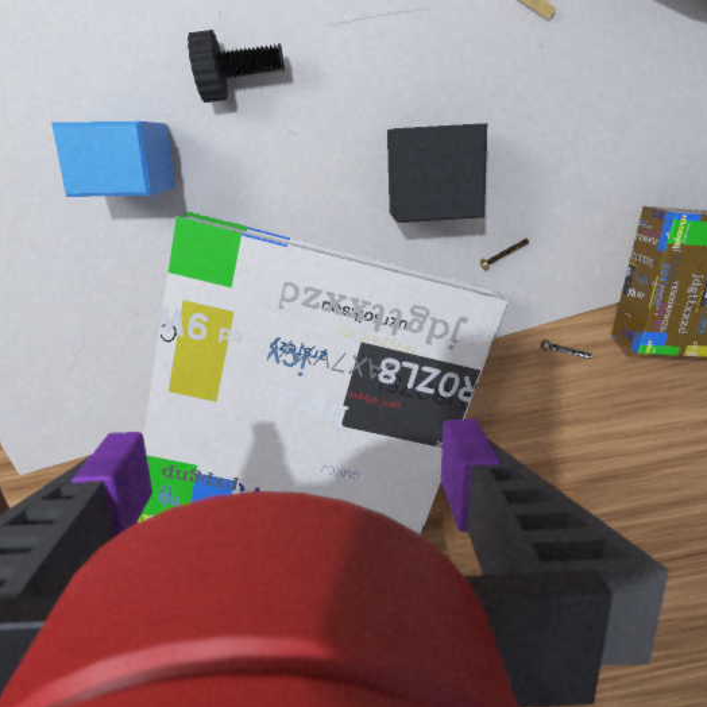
* **planar end effector move to the block near x=114, y=158:** Left by 7 cm / up by 7 cm
* **fingertip distance (the book):** 12 cm
* **lateral correction for the bolt near x=225, y=65:** Left
* **wrist-cam vertical offset from the gripper axis to the box near x=698, y=281:** Up by 2 cm
